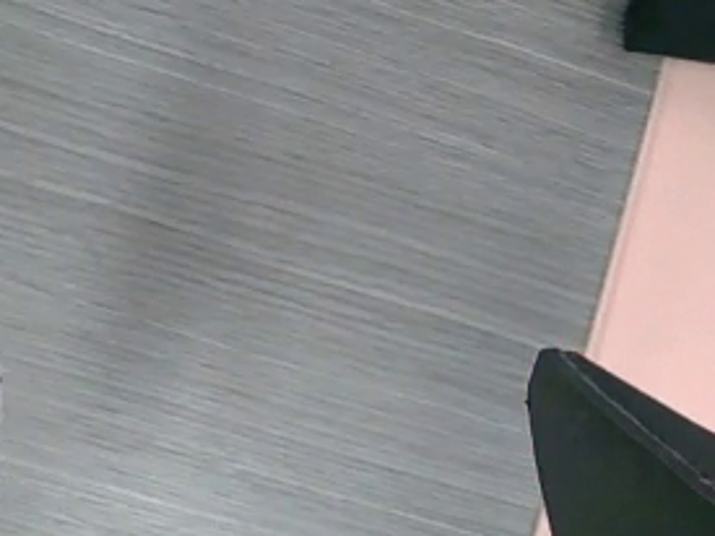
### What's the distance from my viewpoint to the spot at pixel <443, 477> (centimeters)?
33.3 centimeters

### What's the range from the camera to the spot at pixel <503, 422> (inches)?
13.2 inches

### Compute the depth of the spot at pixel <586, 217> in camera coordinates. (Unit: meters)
0.340 meters

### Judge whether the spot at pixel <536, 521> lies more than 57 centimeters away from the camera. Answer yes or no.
no

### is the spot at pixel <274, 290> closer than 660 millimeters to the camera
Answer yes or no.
yes

